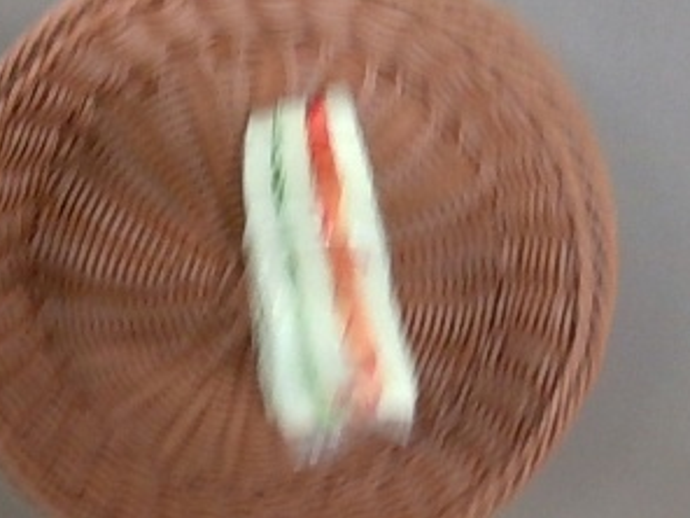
Can you tell me whether the sandwich seen at (327, 274) or the spot at pixel (24, 430) is closer to the camera?
the sandwich seen at (327, 274)

Can you tell me whether the spot at pixel (679, 414) or the spot at pixel (15, 428) is closer to the camera?
the spot at pixel (15, 428)

From where this photo was taken, how far away is the spot at pixel (17, 353)?
41.1cm

camera to the spot at pixel (71, 386) distance pls
43.2cm

Tell me the distance from the camera to the spot at pixel (99, 187).
41.3cm

How much distance separates the camera from the spot at pixel (495, 215)?
43.1cm

